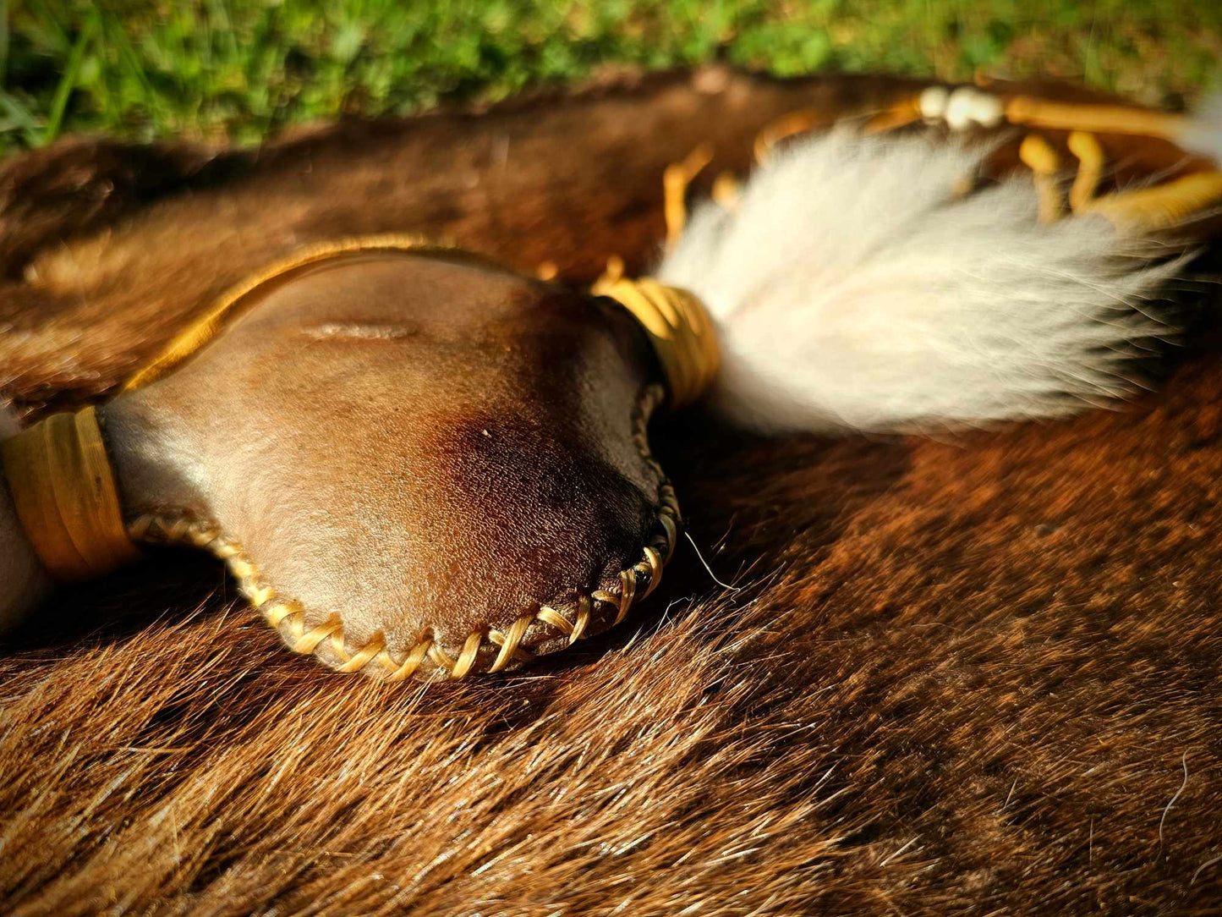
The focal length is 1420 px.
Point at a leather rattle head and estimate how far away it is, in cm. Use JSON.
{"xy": [408, 460], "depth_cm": 20.1}
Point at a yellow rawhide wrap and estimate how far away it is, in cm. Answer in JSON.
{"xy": [671, 332], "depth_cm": 24.1}
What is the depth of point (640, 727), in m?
0.199
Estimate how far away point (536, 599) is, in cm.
19.7
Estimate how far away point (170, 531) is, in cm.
20.5
